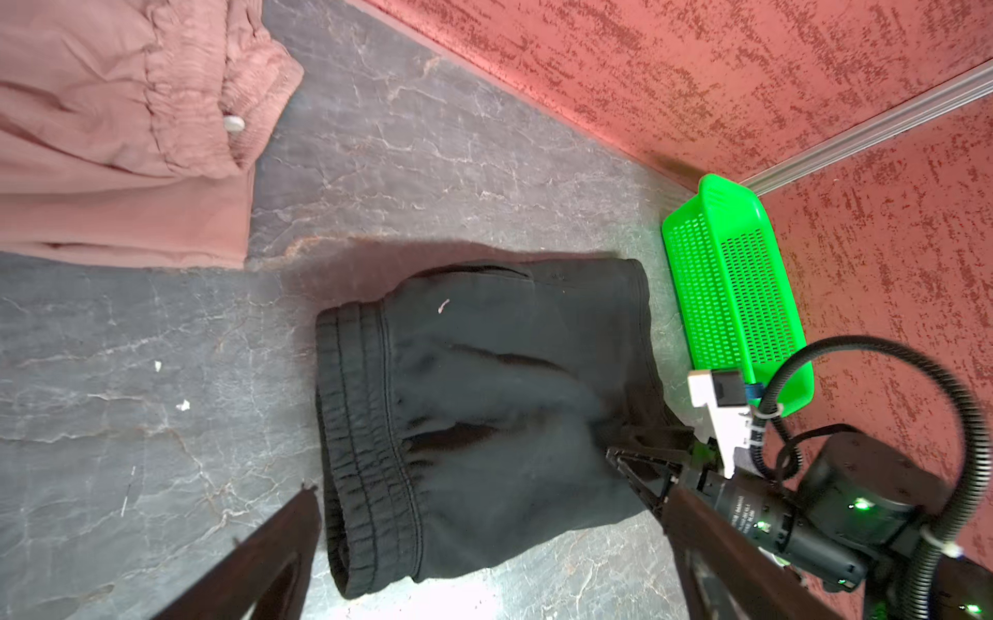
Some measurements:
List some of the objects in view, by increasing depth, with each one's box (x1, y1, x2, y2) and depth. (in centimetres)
black folded shorts: [317, 259, 679, 598], 31.1 cm
green plastic basket: [662, 174, 814, 415], 51.4 cm

